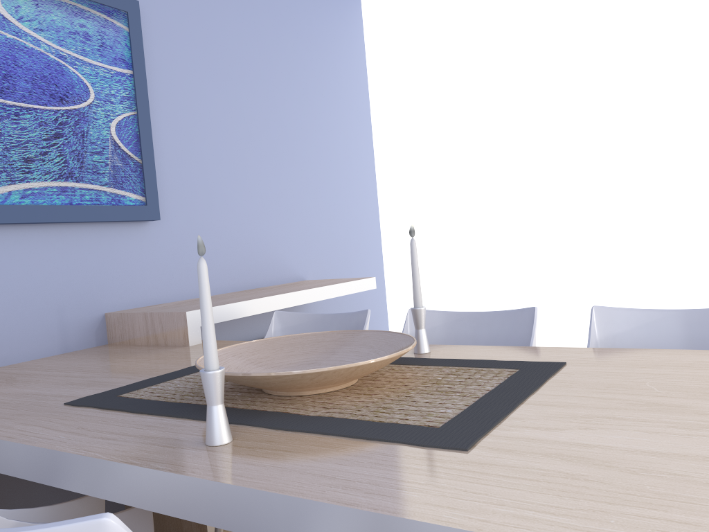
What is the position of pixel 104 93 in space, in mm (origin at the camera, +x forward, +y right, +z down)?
(2365, -964, -663)

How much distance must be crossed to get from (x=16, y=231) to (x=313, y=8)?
2.31 metres

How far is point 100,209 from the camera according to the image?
7.61 ft

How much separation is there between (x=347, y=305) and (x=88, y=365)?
2058mm

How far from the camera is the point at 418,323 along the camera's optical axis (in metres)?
1.65

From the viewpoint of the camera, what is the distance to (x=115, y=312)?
7.79ft

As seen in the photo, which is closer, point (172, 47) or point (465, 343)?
point (465, 343)

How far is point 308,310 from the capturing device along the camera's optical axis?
3489 mm

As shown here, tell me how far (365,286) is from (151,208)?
114cm

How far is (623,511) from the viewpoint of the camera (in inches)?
26.0

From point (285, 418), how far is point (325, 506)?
1.25 ft

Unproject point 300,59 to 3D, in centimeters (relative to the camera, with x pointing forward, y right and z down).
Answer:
(354, -31, -119)

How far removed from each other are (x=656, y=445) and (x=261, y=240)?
2.53 meters

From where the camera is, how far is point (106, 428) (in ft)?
3.85

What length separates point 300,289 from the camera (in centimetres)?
279

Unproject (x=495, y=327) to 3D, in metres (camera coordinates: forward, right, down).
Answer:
(1.95, 0.45, 0.20)

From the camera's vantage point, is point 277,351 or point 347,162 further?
point 347,162

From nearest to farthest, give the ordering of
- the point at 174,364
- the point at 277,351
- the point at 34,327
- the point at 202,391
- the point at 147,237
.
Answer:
the point at 202,391, the point at 277,351, the point at 174,364, the point at 34,327, the point at 147,237

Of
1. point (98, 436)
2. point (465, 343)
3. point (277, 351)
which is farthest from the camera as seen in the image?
point (465, 343)

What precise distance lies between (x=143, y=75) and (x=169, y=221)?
61 centimetres

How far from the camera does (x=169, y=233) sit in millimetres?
2687

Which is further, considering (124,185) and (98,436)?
(124,185)

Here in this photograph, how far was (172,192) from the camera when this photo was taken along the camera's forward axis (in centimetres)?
271
